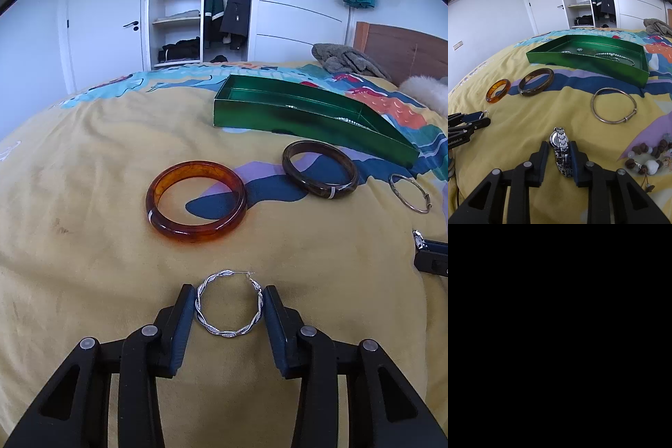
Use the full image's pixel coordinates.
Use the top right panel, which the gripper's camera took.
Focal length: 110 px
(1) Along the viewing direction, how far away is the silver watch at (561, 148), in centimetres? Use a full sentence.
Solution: Along the camera's viewing axis, the silver watch at (561, 148) is 10.6 centimetres out.
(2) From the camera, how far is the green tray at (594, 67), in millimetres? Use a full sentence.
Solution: The green tray at (594, 67) lies at roughly 179 millimetres from the camera.
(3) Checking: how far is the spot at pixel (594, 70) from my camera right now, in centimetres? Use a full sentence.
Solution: The spot at pixel (594, 70) appears at a camera distance of 18.5 centimetres.
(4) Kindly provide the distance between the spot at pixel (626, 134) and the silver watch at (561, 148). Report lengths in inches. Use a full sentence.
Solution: A string stretched from the spot at pixel (626, 134) to the silver watch at (561, 148) would measure 3.0 inches.
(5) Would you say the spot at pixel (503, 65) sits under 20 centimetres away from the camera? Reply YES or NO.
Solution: NO
